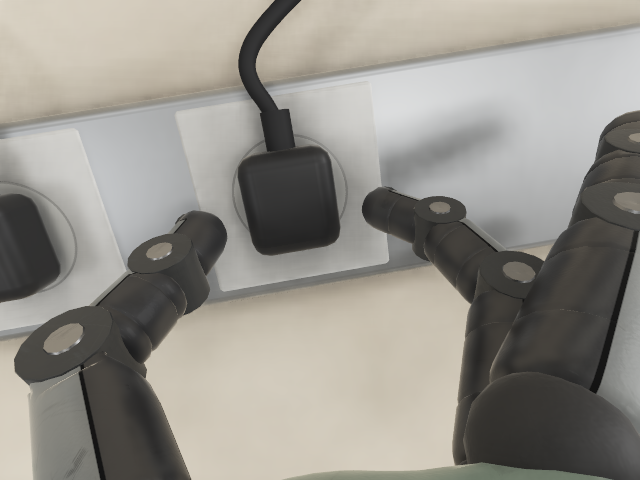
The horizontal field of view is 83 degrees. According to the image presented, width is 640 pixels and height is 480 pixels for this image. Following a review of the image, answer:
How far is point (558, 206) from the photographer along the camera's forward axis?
0.559 feet

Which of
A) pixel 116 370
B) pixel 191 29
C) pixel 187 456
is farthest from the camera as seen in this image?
pixel 187 456

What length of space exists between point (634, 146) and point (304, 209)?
9.5cm

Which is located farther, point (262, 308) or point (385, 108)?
point (262, 308)

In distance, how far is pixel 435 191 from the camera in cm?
16.4

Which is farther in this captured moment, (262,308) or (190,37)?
(262,308)

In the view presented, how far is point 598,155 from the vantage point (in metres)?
0.094

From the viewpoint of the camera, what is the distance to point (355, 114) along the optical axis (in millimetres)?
151

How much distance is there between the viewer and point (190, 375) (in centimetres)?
20.5

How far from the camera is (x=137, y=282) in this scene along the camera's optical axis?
0.324 feet

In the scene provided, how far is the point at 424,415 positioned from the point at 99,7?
27.1 cm

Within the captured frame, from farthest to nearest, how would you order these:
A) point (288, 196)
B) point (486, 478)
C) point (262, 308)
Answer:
point (262, 308) > point (288, 196) > point (486, 478)

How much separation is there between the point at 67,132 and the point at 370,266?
0.459ft

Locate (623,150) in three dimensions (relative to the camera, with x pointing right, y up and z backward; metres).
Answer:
(0.072, 0.021, -0.086)

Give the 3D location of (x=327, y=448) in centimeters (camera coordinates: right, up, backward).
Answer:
(0.5, -13.2, -22.8)

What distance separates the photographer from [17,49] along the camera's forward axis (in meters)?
0.152

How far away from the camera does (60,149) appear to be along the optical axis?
14.6cm

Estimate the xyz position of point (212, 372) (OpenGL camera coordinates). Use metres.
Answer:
(-0.061, -0.076, -0.205)

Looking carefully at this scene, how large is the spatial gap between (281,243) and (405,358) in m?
0.121

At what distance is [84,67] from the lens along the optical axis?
0.156 metres

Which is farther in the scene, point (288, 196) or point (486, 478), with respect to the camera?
point (288, 196)

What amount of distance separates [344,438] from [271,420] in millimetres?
48

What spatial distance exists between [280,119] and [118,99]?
0.083 m
